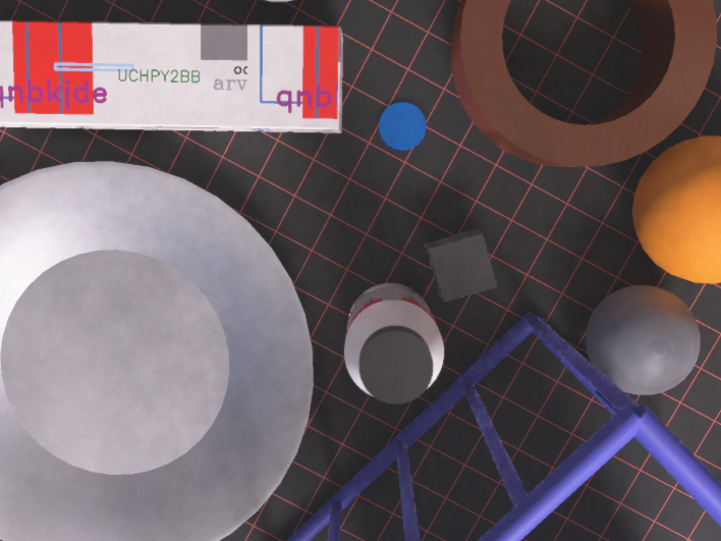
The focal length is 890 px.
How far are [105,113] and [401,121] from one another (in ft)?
0.463

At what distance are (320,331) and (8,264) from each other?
0.159 m

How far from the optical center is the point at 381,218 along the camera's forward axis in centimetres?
45.0

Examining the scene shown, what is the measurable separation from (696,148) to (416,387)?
0.168m

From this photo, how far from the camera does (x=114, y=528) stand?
1.491ft

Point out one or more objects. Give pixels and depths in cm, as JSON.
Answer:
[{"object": "plate", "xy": [121, 366], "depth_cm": 45.5}, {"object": "box", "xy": [149, 75], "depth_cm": 40.3}, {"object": "coin", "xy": [402, 125], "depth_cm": 44.2}]

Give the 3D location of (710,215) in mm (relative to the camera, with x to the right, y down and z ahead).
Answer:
(152, -24, 386)

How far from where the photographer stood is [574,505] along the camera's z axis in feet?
1.528

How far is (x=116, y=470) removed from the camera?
0.462 metres

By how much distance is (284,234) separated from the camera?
45.1 cm

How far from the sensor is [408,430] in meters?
0.453

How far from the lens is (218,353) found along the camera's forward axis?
0.454m

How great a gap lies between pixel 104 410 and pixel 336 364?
0.121 meters

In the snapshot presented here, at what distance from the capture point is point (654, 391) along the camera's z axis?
417mm

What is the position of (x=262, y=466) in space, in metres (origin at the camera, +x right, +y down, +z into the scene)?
(-0.049, 0.098, 0.447)
